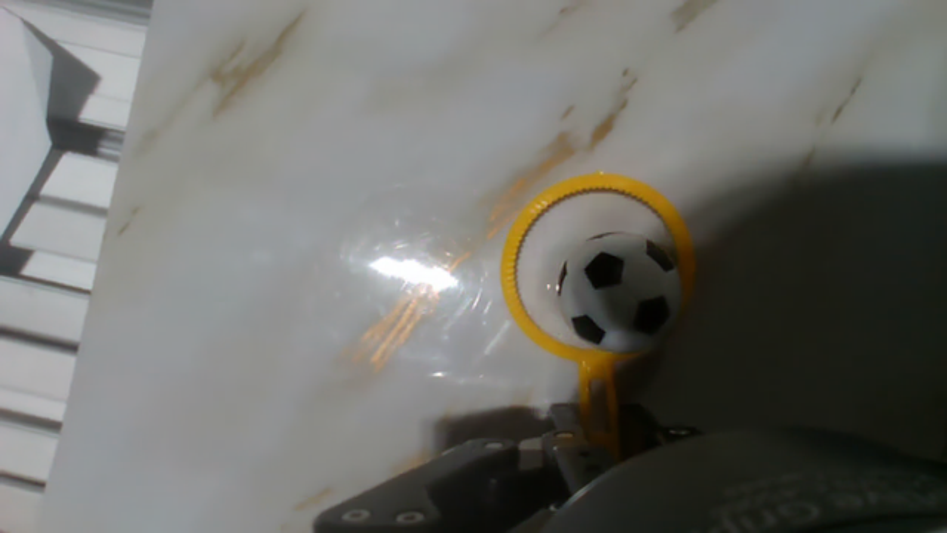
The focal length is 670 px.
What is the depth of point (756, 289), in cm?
21.3
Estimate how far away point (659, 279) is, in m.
0.182
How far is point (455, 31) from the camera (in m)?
0.217
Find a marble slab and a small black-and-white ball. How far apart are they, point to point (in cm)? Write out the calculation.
Marble slab: at (352, 128), depth ≈ 21.7 cm
Small black-and-white ball: at (619, 280), depth ≈ 18.0 cm
Gap across the image ≈ 9.3 cm
Depth gap = 21.7 - 18.0 = 3.7 cm
Total distance = √(gap across the image² + depth gap²) = √(9.3² + 3.7²) = 10.0 cm
